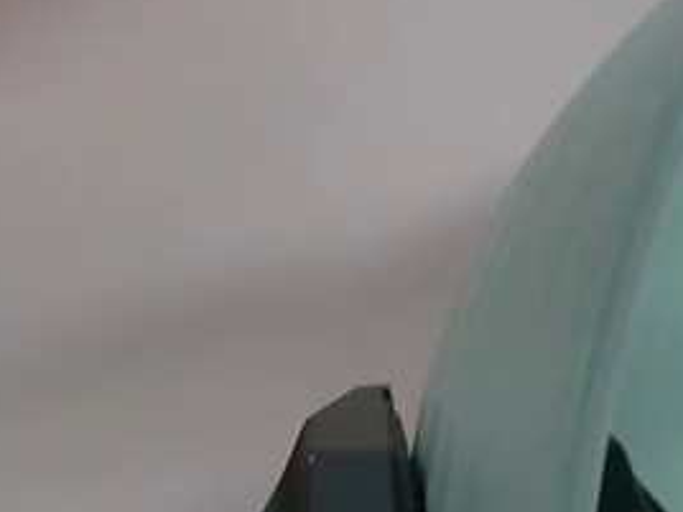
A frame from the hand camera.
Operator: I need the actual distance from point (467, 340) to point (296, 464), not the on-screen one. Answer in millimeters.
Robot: That's roughly 16 millimeters.
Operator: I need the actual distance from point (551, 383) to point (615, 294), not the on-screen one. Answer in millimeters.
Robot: That's roughly 7 millimeters.
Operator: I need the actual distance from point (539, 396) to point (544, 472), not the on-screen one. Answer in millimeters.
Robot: That's roughly 5 millimeters.
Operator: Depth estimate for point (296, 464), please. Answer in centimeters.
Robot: Maybe 7.3 centimeters.
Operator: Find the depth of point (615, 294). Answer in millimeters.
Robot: Roughly 58 millimeters from the viewpoint.
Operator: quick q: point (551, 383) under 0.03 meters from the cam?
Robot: no
